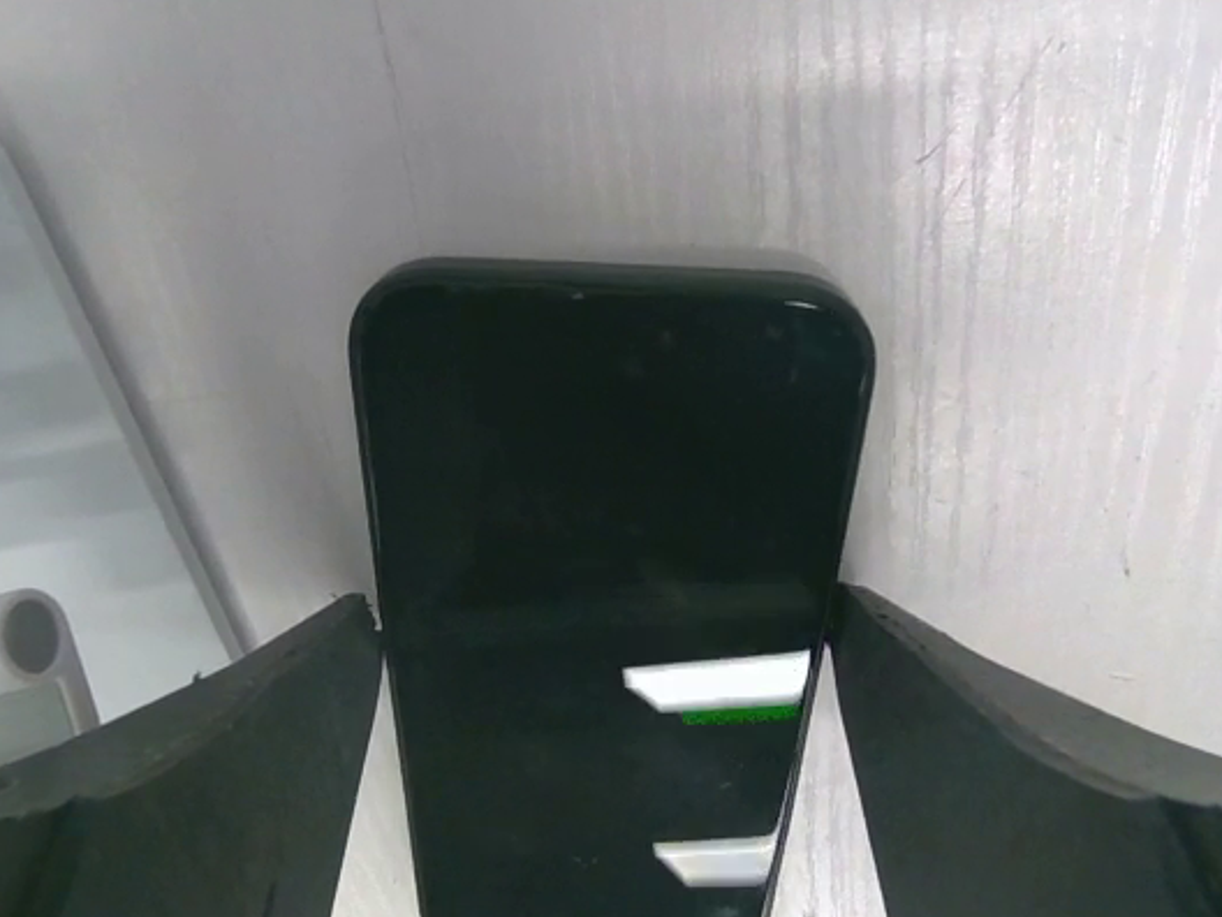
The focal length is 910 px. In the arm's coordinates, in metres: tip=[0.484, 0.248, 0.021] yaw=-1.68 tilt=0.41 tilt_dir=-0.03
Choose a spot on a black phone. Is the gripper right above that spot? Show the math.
Black phone: pixel (612, 450)
Going straight down, the gripper lands at: (603, 602)
Error right in the picture ≈ 0.001 m
Error up in the picture ≈ 0.032 m
Picture right, in the arm's axes = (cos(yaw), sin(yaw)) = (cos(-1.68), sin(-1.68)) = (-0.109, -0.994)
Picture up, in the arm's axes = (-sin(yaw), cos(yaw)) = (0.994, -0.109)
Move = error right × picture right + error up × picture up = 0.001 × (-0.109, -0.994) + 0.032 × (0.994, -0.109) = (0.032, -0.004) m
Goal = tip + move = (0.484, 0.248) + (0.032, -0.004) = (0.516, 0.244) m
Distance to move = √(0.032² + (-0.004)²) = 0.032 m
Lined up (within 0.02 m)? 0.032 ≥ 0.02, so no
